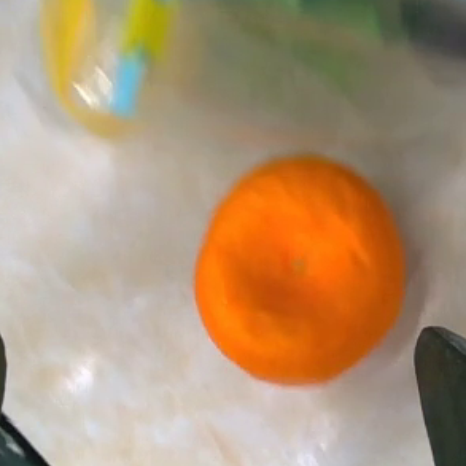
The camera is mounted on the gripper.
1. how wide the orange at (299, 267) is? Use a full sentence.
The orange at (299, 267) has a width of 7.6 cm.
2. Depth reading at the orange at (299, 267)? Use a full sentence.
The estimated depth of the orange at (299, 267) from the camera is 24.1 cm.
